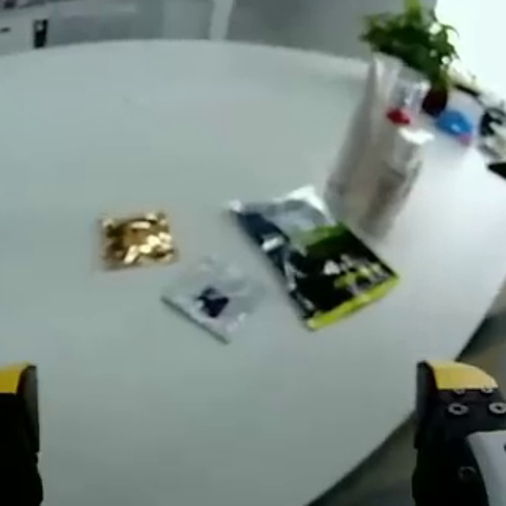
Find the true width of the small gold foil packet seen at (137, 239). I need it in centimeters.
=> 6.5 cm
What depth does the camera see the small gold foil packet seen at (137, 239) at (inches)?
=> 11.6 in
